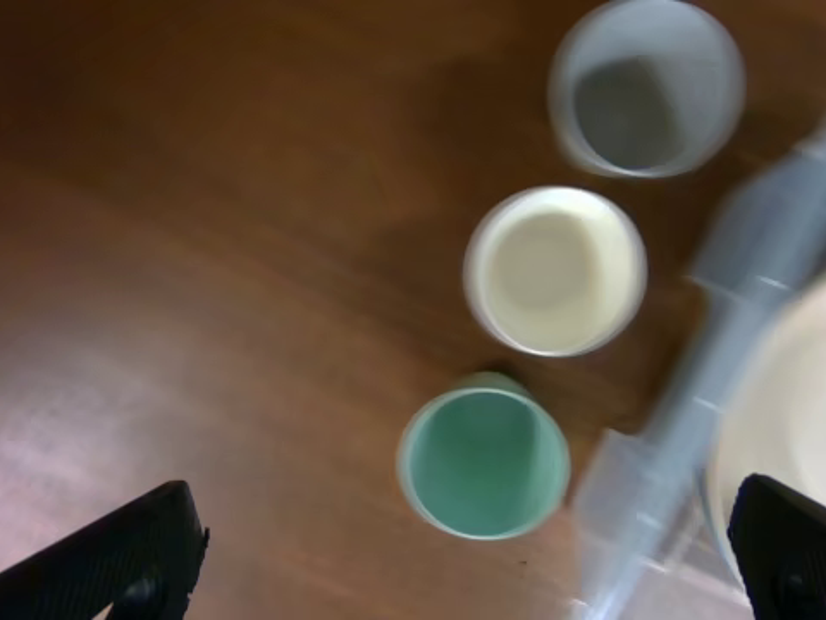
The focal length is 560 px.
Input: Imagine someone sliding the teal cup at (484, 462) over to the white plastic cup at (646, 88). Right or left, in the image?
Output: right
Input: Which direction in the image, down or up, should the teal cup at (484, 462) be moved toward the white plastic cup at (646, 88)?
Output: up
